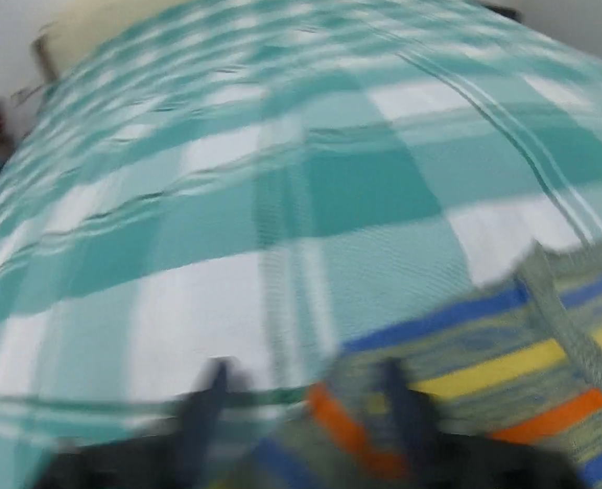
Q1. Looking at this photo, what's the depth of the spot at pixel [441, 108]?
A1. about 8.9 in

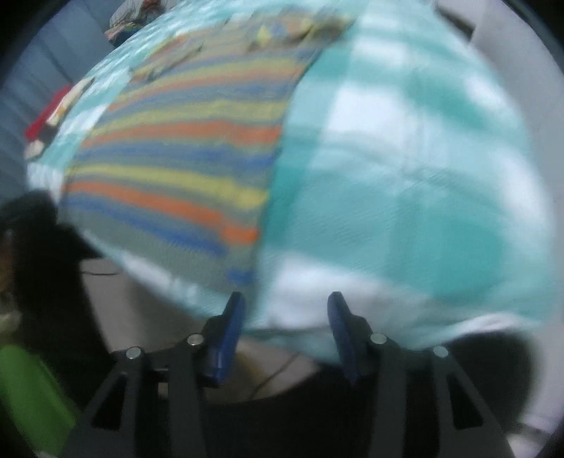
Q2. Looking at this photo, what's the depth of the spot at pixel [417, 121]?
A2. about 6.2 in

